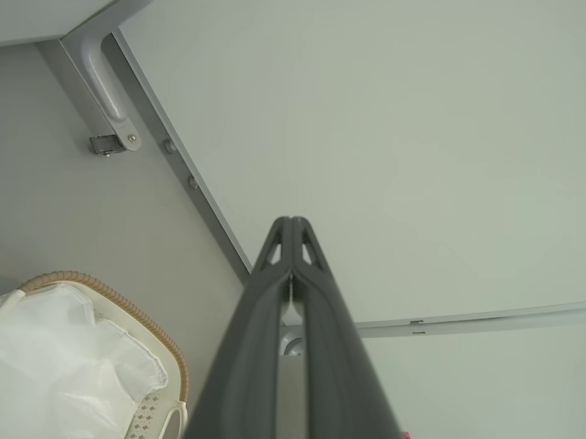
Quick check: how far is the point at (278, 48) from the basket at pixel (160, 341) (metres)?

0.517 m

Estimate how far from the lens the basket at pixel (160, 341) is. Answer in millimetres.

436 mm

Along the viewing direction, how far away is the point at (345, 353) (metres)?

0.062 m

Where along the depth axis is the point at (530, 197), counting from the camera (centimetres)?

58.3 cm

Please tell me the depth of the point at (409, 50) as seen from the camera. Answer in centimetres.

47.6 cm

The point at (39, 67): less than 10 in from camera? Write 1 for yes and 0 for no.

0

